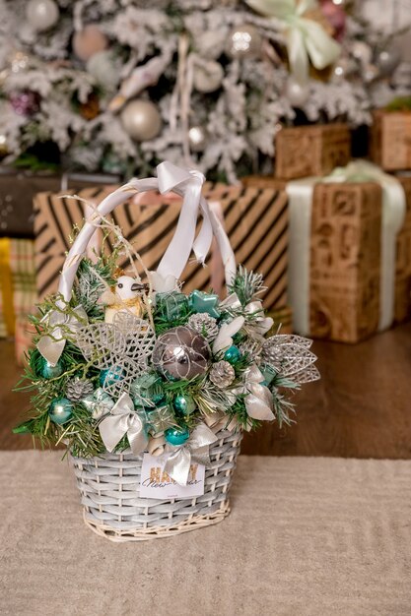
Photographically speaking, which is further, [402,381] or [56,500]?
[402,381]

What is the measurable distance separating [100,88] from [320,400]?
1.23 metres

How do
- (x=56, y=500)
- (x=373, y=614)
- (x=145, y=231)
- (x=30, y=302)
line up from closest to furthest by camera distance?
1. (x=373, y=614)
2. (x=56, y=500)
3. (x=145, y=231)
4. (x=30, y=302)

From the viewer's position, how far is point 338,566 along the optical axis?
4.00 ft

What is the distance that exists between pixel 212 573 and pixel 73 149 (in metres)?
1.81

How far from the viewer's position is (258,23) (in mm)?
2574

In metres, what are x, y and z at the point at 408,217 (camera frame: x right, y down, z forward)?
(0.64, -0.28, 2.67)

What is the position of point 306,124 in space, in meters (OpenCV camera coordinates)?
(0.35, -0.65, 2.98)

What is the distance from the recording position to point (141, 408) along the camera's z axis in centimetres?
120

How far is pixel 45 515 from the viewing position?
1388 mm

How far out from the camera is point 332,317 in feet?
8.11

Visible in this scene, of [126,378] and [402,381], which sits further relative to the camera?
[402,381]

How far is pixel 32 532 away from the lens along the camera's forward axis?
1.33 metres

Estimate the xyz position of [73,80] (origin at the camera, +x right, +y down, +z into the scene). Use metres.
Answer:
(-0.40, -0.69, 2.54)

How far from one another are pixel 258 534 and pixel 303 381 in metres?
0.25

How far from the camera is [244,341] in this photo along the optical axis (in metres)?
1.29

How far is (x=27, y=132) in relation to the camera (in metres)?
2.58

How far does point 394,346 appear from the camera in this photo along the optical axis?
2.42 m

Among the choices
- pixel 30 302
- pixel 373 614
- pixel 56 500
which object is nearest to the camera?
pixel 373 614

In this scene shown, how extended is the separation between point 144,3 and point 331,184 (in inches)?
31.4

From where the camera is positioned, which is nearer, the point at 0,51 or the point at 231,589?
the point at 231,589

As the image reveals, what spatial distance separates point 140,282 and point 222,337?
0.14m

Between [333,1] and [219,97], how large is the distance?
572 mm
